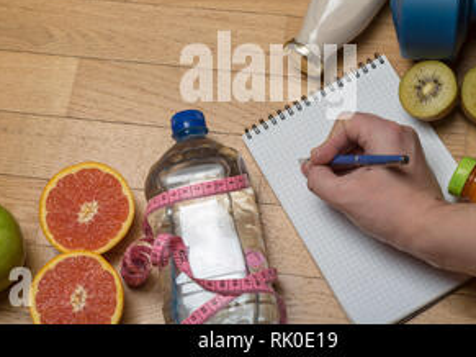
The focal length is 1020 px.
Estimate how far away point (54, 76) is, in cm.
101.8
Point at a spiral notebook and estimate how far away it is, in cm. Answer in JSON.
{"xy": [329, 230], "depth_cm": 94.0}
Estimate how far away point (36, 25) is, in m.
1.036
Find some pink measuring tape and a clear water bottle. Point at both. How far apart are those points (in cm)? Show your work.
Pink measuring tape: at (180, 254), depth ≈ 90.0 cm
Clear water bottle: at (208, 225), depth ≈ 91.5 cm
Offset in the image plane ≈ 3.4 cm
Depth offset = 91.5 - 90.0 = 1.5 cm
Straight-line distance = sqrt(offset in the image plane^2 + depth offset^2) = sqrt(3.4^2 + 1.5^2) = 3.7 cm
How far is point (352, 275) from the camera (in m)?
0.925
